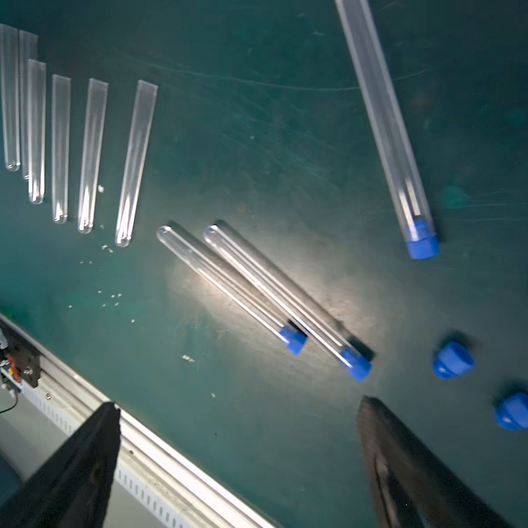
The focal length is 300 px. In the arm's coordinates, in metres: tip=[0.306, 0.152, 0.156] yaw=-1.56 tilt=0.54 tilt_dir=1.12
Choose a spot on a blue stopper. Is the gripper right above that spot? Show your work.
Blue stopper: pixel (454, 361)
Spot straight below the gripper: (330, 281)
Error right in the picture ≈ 0.078 m
Error up in the picture ≈ -0.032 m
Picture right, in the arm's axes = (cos(yaw), sin(yaw)) = (cos(-1.56), sin(-1.56)) = (0.011, -1.000)
Picture up, in the arm's axes = (-sin(yaw), cos(yaw)) = (1.000, 0.011)
Move = error right · picture right + error up · picture up = 0.078 · (0.011, -1.000) + (-0.032) · (1.000, 0.011) = (-0.031, -0.078) m
New position = tip + move = (0.306, 0.152) + (-0.031, -0.078) = (0.275, 0.074) m
Distance to move = √((-0.031)² + (-0.078)²) = 0.084 m
Lined up (within 0.02 m)? 0.084 ≥ 0.02, so no
